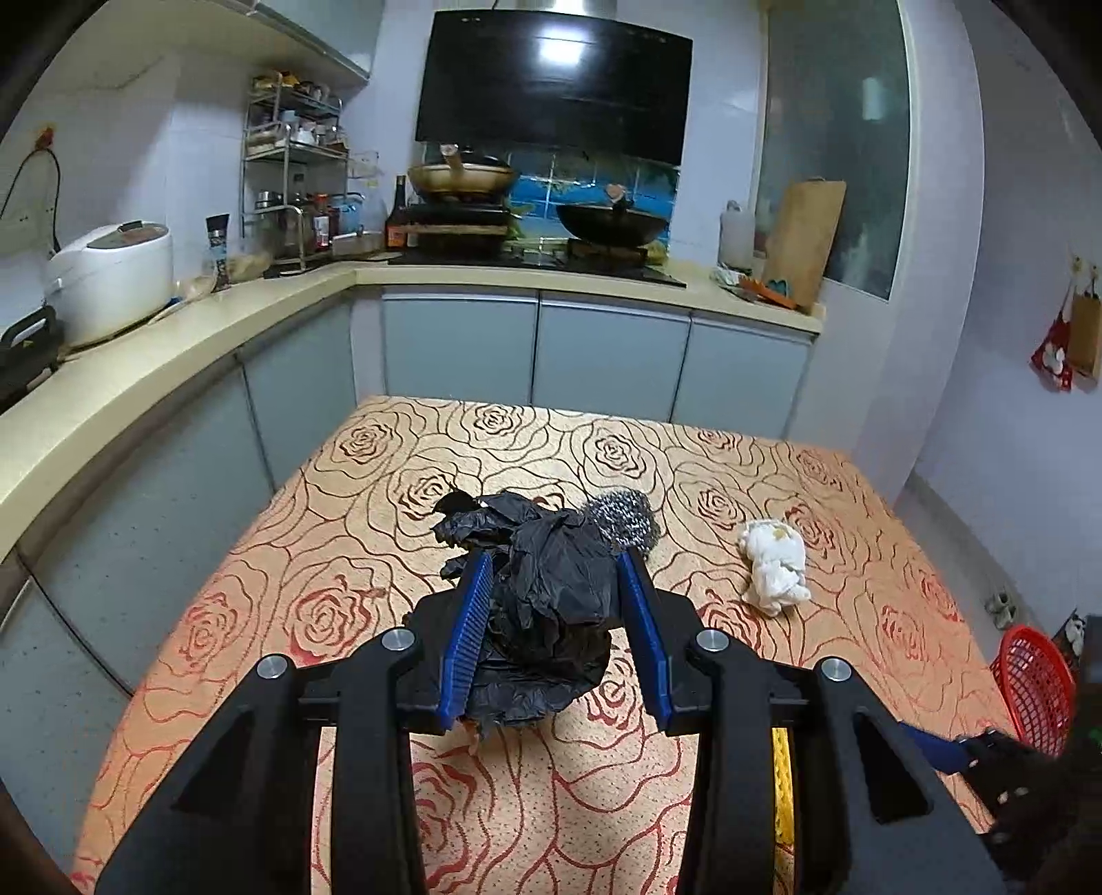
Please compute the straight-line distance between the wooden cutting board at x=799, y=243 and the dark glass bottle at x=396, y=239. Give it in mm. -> Best guess: 1230 millimeters.
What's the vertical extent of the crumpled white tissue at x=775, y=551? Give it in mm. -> It stands 42 millimeters high.
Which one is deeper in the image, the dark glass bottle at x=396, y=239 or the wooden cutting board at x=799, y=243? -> My answer is the dark glass bottle.
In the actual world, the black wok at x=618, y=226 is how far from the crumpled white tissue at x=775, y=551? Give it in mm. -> Roughly 943 millimeters.
